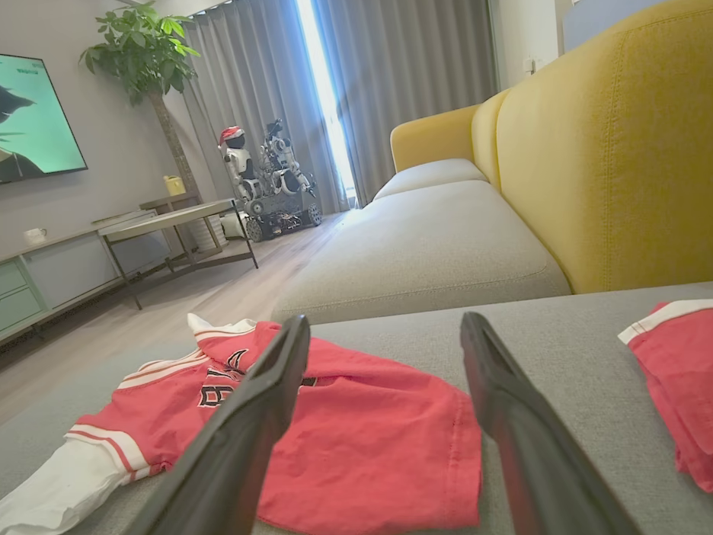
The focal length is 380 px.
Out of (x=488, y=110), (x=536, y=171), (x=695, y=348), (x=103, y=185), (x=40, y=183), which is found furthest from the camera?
(x=103, y=185)

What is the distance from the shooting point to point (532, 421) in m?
0.068

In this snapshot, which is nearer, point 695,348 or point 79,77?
point 695,348

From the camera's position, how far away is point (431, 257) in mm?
703

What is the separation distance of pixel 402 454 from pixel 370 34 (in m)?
3.864

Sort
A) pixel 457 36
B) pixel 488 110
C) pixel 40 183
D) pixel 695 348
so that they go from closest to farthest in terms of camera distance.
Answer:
pixel 695 348 < pixel 488 110 < pixel 40 183 < pixel 457 36

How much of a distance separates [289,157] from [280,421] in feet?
12.082

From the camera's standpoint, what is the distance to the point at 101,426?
372 millimetres

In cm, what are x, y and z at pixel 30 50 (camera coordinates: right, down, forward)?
(-205.5, -136.9, 248.3)

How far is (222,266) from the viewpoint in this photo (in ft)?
9.180

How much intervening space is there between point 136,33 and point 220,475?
12.267ft

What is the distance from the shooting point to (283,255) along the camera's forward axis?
2691 mm

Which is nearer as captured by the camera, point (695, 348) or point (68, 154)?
point (695, 348)

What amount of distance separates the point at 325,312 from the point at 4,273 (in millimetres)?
2058

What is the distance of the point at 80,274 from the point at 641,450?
107.74 inches

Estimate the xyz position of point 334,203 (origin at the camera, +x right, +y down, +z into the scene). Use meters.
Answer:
(-0.220, -0.657, 3.945)

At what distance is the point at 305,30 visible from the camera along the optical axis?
3.520 metres

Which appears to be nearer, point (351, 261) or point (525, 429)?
point (525, 429)

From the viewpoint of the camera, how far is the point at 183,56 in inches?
130.25

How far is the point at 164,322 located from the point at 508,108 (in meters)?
1.780

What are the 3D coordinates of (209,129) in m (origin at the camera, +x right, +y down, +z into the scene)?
(-1.453, -1.369, 3.920)

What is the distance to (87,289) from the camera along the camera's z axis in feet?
7.548

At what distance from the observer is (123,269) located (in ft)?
7.432
